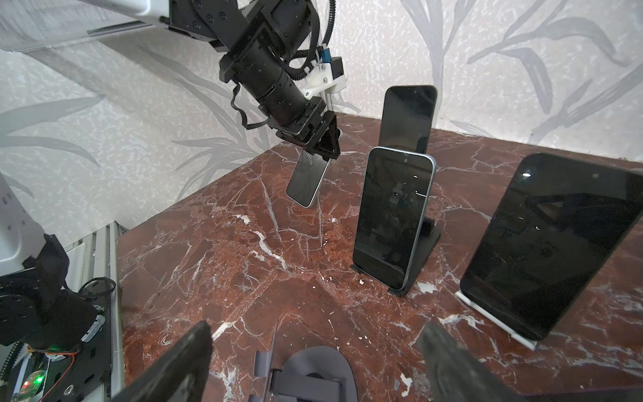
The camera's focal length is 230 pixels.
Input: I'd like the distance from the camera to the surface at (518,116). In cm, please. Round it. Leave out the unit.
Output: 45
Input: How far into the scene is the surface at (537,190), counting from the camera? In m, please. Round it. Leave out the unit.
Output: 0.19
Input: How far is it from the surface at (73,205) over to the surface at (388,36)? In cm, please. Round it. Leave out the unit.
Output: 84
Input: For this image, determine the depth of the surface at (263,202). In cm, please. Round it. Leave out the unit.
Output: 49
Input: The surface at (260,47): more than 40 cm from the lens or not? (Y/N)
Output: N
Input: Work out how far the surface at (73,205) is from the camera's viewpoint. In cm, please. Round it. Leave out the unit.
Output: 52
